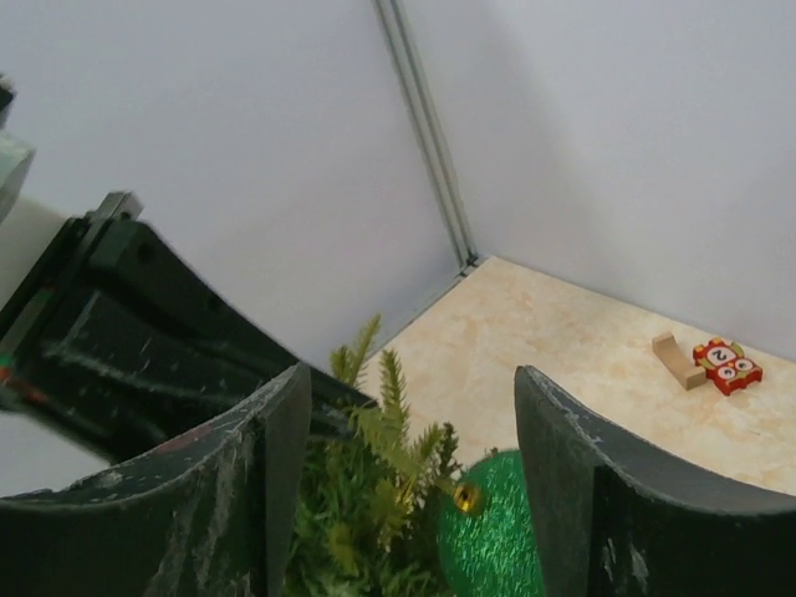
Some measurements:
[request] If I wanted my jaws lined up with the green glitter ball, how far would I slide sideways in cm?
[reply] right by 2.8
